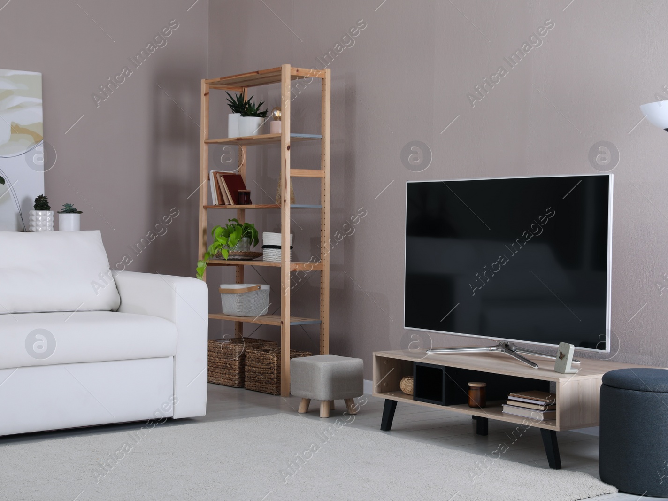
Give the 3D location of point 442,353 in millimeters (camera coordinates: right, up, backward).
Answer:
(457, -433, -3343)

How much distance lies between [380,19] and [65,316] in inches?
90.4

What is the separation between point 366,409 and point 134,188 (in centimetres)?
234

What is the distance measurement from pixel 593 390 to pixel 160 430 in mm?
1781

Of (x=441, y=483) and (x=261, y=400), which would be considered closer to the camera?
(x=441, y=483)

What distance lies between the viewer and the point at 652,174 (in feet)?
10.3

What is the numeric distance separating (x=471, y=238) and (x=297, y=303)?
182cm

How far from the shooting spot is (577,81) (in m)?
3.41

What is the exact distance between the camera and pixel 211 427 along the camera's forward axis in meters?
3.44

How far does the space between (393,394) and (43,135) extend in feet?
9.14

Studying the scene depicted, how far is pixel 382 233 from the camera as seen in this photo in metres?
4.33

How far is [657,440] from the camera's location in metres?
2.47

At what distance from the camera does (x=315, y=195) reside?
188 inches

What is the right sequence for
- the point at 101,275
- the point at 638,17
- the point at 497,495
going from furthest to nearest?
the point at 101,275 > the point at 638,17 > the point at 497,495

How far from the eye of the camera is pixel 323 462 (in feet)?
9.42

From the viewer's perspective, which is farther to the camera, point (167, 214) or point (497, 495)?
point (167, 214)

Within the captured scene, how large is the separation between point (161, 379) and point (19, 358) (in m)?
0.63

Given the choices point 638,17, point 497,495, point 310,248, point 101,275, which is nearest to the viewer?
point 497,495

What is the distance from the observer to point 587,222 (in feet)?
9.64

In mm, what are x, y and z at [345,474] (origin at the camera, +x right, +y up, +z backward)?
(38, -764, -2714)

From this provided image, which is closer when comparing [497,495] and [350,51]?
[497,495]

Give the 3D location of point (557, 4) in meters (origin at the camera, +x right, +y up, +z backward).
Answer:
(0.98, 1.08, -3.50)

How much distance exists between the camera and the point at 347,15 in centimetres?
457
